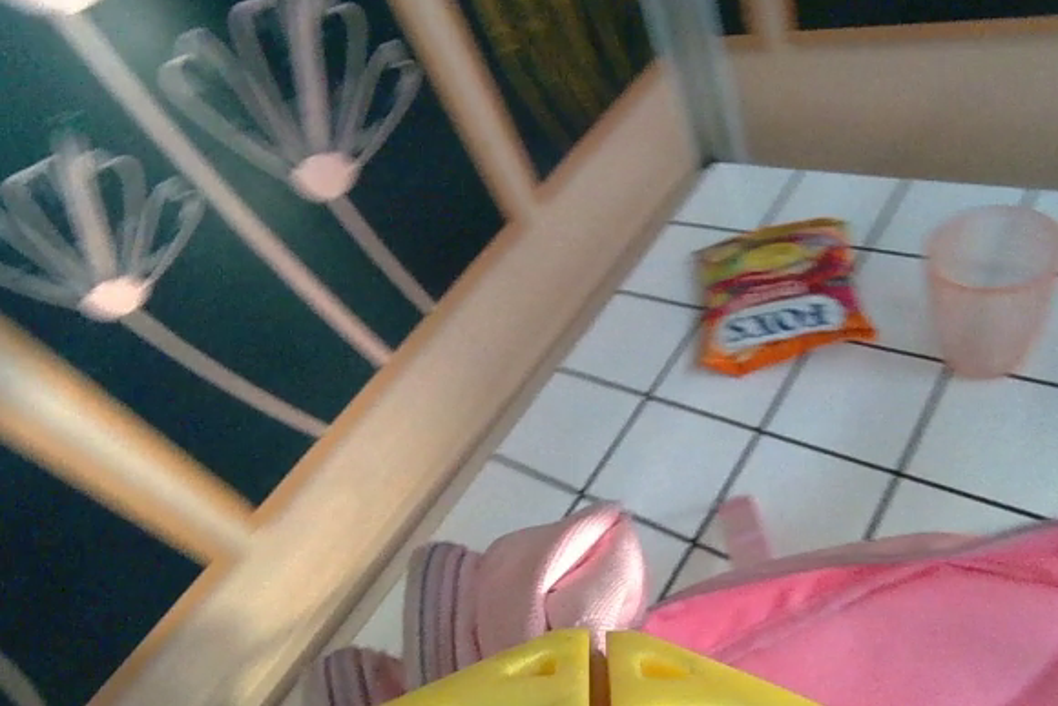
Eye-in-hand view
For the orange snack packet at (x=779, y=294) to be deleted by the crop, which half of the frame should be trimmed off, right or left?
right
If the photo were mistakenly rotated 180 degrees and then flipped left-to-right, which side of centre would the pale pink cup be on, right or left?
right
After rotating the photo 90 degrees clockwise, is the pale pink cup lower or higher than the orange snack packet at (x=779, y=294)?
lower
